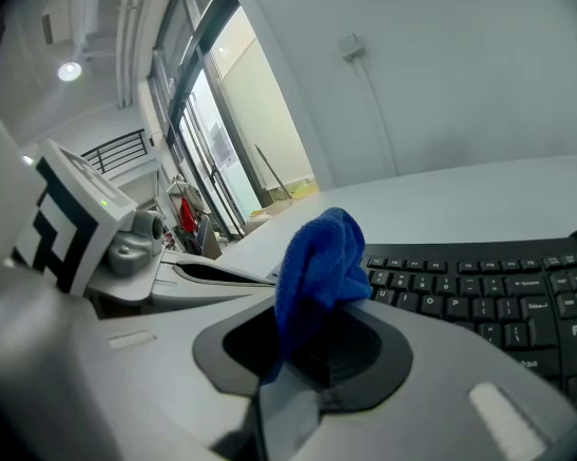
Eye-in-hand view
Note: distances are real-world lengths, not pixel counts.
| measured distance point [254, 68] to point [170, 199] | 2561 mm |
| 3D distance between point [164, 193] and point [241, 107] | 3709 mm |
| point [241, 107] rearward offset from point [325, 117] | 643 mm |
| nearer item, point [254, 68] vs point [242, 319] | Point [242, 319] |
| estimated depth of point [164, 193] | 3606 mm |
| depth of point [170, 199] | 2521 mm |
